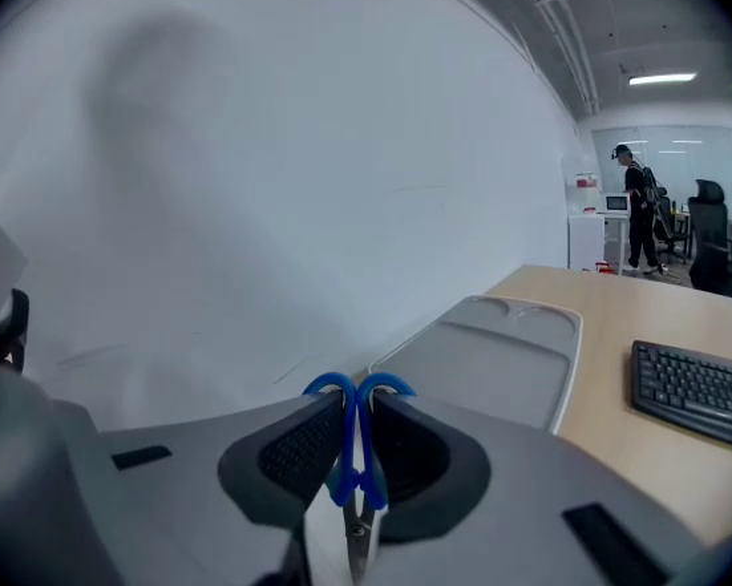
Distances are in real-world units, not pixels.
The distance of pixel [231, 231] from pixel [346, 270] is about one hundred seventy-eight millimetres.
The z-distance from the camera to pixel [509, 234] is five hundred eighty-five millimetres.
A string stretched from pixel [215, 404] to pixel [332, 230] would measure three hundred thirty-four millimetres.
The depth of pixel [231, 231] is two hundred thirty-two millimetres.
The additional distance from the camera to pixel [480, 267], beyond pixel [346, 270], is one hundred eighty-nine millimetres.
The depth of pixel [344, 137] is two hundred eighty-two millimetres.
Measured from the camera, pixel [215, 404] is two hundred forty-five millimetres away.
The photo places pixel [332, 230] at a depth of three hundred one millimetres.
